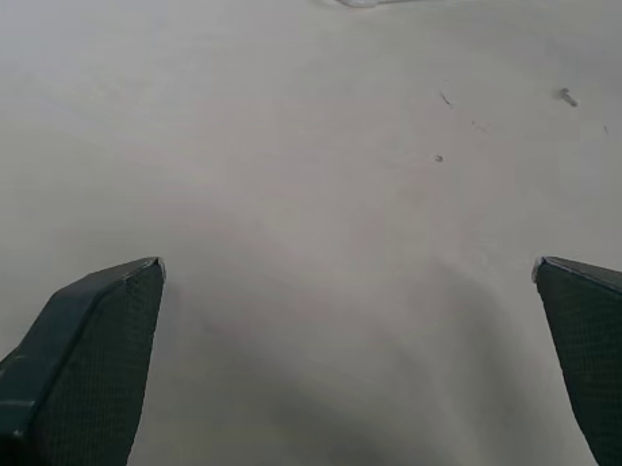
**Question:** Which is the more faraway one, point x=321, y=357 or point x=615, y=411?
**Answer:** point x=321, y=357

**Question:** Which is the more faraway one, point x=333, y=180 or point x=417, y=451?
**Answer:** point x=333, y=180

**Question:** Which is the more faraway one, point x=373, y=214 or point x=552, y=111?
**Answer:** point x=552, y=111

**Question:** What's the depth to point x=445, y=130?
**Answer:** approximately 154 mm

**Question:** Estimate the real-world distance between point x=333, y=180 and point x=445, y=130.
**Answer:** approximately 39 mm

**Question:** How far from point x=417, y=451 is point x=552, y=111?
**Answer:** approximately 112 mm

